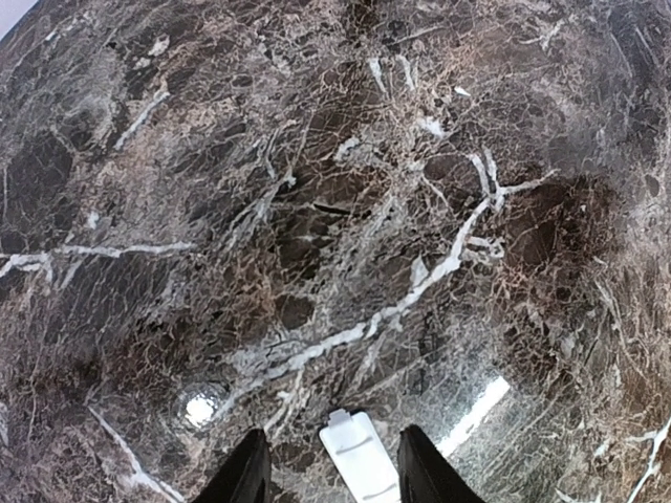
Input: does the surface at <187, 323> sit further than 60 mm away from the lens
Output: yes
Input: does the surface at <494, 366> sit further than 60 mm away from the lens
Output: yes
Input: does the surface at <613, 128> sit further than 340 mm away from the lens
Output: no
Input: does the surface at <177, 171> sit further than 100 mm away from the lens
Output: yes
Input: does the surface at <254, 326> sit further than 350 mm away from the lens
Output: no
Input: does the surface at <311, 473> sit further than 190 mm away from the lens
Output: no
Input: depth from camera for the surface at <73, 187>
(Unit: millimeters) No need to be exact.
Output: 164 mm
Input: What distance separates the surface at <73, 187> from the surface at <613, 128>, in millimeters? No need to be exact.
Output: 335 mm
